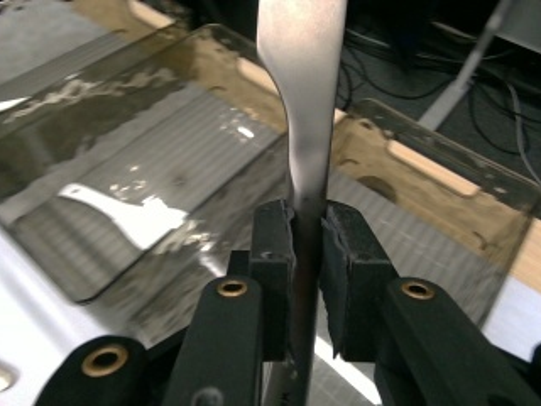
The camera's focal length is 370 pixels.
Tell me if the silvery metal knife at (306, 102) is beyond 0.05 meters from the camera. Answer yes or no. Yes
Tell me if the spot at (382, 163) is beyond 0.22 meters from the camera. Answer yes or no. Yes
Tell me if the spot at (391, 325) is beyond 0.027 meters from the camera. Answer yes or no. Yes
